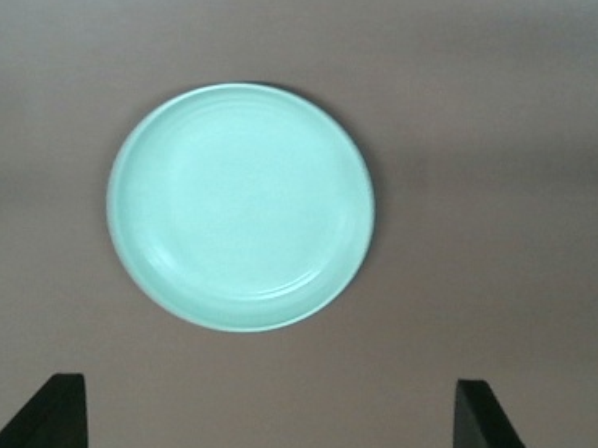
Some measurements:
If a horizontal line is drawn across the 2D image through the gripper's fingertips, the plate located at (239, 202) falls above it.
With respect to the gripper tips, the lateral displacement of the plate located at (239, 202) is 1.8 in left.
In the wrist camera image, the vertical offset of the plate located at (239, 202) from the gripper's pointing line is 0.6 in up.
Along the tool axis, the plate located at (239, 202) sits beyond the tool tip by 13.0 in.
